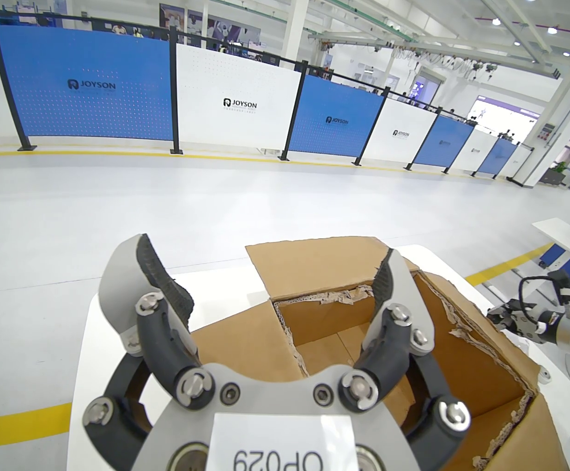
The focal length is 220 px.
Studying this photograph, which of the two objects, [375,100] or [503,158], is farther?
[503,158]

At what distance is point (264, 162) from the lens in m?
2.941

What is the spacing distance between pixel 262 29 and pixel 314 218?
205.47 inches

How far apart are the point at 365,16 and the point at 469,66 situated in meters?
3.289

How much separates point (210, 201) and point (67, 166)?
131.6cm

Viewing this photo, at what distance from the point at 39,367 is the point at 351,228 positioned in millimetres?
2190

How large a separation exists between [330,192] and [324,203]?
0.357 meters

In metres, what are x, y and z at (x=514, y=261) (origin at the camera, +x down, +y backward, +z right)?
(0.291, -2.475, 2.654)

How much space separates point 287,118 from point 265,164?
24.94 inches

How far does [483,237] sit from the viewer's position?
9.011 feet

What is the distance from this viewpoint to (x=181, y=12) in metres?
4.028

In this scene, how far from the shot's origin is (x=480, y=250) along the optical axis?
2.460m

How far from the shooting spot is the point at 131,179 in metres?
1.847

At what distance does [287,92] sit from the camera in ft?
8.699

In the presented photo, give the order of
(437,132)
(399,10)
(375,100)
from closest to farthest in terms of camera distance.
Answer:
(375,100) → (437,132) → (399,10)

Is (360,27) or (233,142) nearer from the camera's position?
(233,142)

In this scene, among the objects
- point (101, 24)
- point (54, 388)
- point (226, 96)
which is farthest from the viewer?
point (226, 96)

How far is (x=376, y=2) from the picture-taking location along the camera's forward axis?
471.7 centimetres

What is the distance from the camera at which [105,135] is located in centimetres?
211.6

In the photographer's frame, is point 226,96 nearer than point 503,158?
Yes

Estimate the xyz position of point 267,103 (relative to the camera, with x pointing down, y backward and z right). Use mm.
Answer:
(-1571, -2636, -206)

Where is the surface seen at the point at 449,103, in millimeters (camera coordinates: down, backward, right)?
(-3869, -6431, 4828)

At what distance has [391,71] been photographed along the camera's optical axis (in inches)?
238.20
